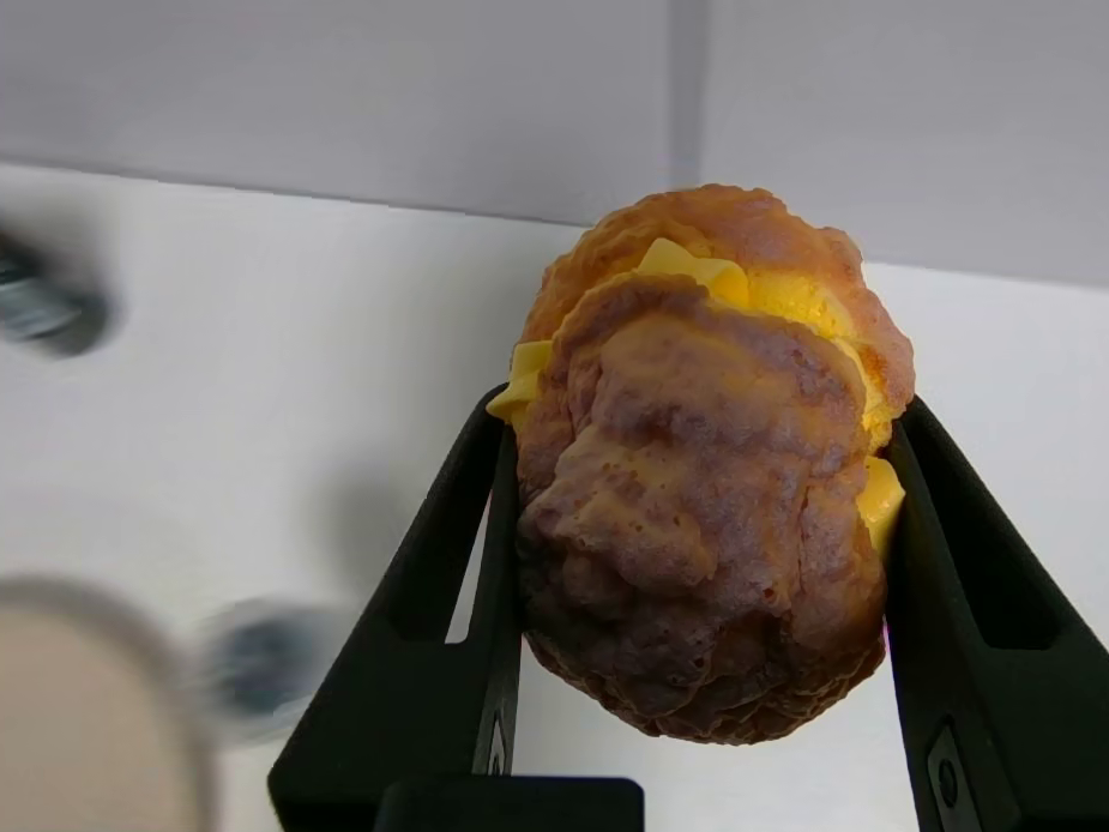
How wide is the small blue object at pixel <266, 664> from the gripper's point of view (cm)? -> It's about 4.3 centimeters across.
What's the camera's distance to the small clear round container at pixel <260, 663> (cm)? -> It's 36.0 centimeters away.
